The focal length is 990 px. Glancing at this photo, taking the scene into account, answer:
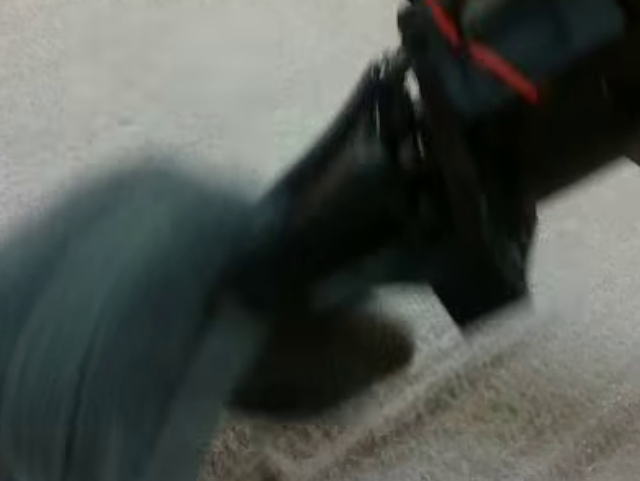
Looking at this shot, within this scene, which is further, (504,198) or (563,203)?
(563,203)

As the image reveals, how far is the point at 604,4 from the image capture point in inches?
10.37

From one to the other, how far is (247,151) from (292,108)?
4.8 cm

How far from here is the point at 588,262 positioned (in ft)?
1.832

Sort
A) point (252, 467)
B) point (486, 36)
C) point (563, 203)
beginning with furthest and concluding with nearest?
1. point (563, 203)
2. point (252, 467)
3. point (486, 36)

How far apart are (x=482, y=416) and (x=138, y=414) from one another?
0.704 feet

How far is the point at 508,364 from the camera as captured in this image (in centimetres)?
49.5

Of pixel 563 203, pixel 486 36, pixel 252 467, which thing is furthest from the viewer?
pixel 563 203

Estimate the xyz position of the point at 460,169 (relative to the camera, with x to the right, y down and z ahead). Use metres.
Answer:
(0.039, -0.020, 0.278)

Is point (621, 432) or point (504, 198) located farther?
point (621, 432)

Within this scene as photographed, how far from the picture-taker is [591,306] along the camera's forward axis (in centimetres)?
53.5

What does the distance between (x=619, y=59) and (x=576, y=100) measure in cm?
1.5

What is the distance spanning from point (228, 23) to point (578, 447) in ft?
1.082

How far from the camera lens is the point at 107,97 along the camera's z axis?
55.4 cm

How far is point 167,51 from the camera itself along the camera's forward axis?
0.591 meters

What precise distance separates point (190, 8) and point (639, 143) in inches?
15.70

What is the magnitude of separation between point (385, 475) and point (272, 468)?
51 millimetres

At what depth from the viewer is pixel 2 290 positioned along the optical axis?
1.032 ft

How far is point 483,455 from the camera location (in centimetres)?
45.4

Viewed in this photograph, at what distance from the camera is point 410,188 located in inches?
11.28

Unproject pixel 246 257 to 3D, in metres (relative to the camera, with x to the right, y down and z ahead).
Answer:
(-0.022, 0.005, 0.306)

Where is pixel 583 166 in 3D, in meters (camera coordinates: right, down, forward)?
(0.075, -0.021, 0.284)

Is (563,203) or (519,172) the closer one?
(519,172)
